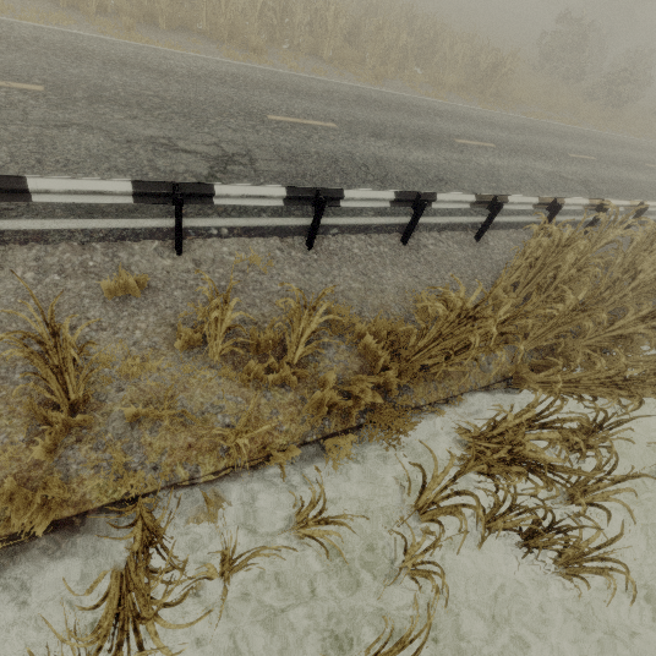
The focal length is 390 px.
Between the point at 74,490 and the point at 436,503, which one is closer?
the point at 74,490

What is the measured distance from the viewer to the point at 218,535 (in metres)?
3.83

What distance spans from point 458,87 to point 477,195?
1285cm

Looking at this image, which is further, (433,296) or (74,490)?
(433,296)

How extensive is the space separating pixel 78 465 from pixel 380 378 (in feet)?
10.2

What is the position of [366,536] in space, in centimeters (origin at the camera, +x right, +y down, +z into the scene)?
(44, 242, 441)

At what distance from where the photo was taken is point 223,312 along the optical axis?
153 inches

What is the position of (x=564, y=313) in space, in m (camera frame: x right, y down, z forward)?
(3.51, -0.19, 5.83)

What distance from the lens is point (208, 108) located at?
27.2 feet

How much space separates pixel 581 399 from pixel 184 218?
5.99 meters

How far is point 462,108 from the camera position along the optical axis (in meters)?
14.9

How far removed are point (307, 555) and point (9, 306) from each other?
4.16 m

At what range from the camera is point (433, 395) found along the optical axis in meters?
5.32

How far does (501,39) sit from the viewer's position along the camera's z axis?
31609 millimetres

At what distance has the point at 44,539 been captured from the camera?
316 centimetres

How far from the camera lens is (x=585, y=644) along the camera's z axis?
4.28 metres

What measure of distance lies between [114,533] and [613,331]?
7453 mm

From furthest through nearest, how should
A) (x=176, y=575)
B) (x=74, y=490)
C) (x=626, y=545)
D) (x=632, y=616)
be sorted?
1. (x=626, y=545)
2. (x=632, y=616)
3. (x=176, y=575)
4. (x=74, y=490)

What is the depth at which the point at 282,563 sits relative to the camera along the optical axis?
397cm

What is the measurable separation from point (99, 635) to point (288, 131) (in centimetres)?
884

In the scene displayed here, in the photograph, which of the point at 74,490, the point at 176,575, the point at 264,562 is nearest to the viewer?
the point at 74,490

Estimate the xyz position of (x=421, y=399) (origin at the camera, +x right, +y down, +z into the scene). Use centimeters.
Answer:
(125, 97, 521)
